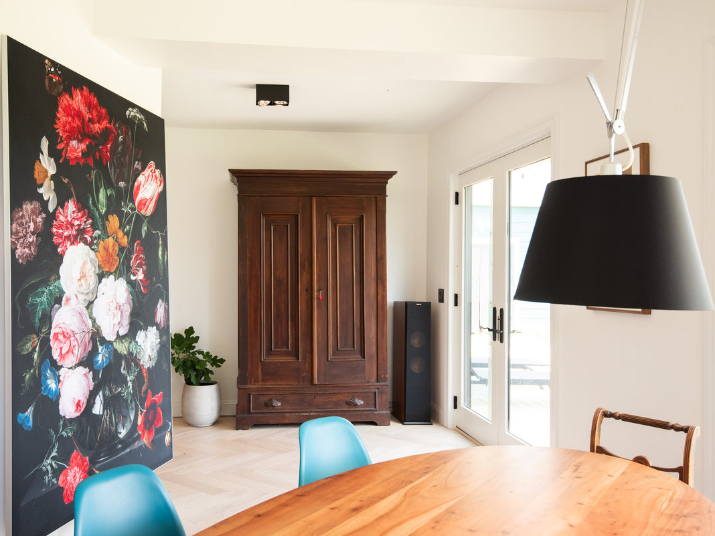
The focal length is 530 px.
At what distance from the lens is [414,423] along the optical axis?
4.72 m

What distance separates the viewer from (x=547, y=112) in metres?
3.21

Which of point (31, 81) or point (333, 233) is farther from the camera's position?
point (333, 233)

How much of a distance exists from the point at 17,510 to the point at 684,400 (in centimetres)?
260

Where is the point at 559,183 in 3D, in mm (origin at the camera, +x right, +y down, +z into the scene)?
(396, -166, 1046)

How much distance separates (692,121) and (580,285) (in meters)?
1.68

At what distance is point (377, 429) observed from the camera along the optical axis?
4.53 metres

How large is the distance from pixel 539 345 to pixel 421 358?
151 cm

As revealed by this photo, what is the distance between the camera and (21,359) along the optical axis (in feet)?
6.06

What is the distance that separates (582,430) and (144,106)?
9.84ft

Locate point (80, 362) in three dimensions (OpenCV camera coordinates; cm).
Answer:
(-117, 40, 218)

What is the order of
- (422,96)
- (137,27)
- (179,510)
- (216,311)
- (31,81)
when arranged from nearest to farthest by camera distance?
1. (31,81)
2. (137,27)
3. (179,510)
4. (422,96)
5. (216,311)

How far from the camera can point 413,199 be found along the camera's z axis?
522 centimetres

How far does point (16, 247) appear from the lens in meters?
1.84

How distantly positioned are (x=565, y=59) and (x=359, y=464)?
2.23 metres

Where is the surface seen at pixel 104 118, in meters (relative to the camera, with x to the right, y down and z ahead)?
(-1.17, -0.69, 2.39)

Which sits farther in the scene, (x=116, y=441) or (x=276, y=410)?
(x=276, y=410)

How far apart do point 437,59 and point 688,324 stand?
169 centimetres

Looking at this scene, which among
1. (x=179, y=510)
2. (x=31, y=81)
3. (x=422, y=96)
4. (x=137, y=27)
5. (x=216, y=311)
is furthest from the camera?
(x=216, y=311)

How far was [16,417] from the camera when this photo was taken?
1.82 metres

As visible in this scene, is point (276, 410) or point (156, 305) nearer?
point (156, 305)

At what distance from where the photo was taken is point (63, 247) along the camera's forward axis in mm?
2091

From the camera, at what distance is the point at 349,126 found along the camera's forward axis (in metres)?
4.94
